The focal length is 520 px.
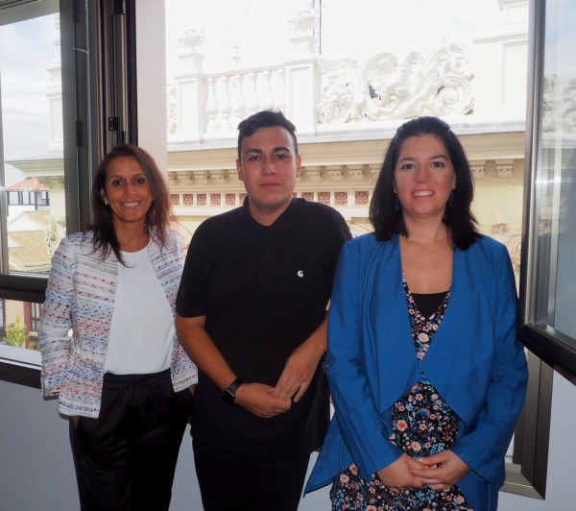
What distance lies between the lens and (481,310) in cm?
101

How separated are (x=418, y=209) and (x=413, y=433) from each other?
1.43 ft

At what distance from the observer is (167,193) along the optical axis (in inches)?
57.6

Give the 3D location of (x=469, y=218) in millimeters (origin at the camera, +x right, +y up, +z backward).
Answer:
(380, 77, -1096)

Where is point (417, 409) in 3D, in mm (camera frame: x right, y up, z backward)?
(249, -297, -1011)

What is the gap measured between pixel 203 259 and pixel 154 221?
26 centimetres

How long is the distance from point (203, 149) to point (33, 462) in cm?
978

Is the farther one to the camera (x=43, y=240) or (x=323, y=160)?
(x=323, y=160)

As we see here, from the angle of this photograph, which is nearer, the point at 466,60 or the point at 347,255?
the point at 347,255

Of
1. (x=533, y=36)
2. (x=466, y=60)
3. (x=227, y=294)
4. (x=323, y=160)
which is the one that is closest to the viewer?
(x=533, y=36)

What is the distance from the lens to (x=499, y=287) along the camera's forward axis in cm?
103

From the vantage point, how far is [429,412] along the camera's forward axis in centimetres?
101

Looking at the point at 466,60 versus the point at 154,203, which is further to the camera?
the point at 466,60

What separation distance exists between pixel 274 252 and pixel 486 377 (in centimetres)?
53

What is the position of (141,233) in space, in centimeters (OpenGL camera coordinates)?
(-40, 6, -143)

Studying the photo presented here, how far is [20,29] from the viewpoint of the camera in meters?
2.08

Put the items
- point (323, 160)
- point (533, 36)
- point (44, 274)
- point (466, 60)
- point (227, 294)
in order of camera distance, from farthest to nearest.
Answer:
1. point (323, 160)
2. point (466, 60)
3. point (44, 274)
4. point (227, 294)
5. point (533, 36)

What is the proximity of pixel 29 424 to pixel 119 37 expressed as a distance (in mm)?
1492

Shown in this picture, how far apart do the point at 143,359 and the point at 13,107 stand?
1.39 m

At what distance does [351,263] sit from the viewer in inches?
43.2

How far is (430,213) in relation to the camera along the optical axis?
106cm

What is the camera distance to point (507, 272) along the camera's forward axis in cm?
104

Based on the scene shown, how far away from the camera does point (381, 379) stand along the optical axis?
1.01 metres
